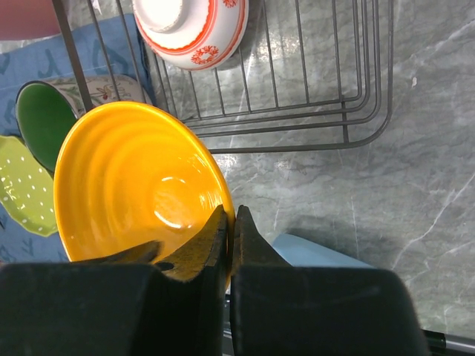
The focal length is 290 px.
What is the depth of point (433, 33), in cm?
23.9
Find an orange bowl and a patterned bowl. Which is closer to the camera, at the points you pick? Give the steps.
Orange bowl: at (137, 179), depth ≈ 19.3 cm
Patterned bowl: at (195, 35), depth ≈ 24.8 cm
Compare the depths: 19.3 < 24.8
Answer: orange bowl
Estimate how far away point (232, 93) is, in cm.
32.5
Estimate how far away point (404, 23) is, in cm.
24.3
